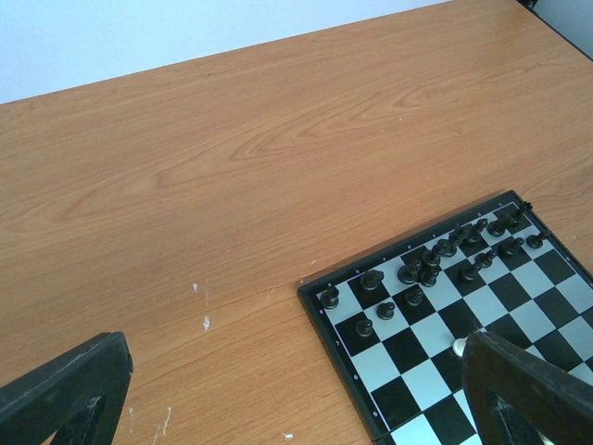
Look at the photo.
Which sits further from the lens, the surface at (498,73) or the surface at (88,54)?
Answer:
surface at (498,73)
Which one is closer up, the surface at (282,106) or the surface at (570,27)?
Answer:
surface at (282,106)
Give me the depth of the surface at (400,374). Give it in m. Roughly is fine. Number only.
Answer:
0.31
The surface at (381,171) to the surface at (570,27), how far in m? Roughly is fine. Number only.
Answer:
0.54
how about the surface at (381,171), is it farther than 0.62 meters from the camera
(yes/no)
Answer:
no
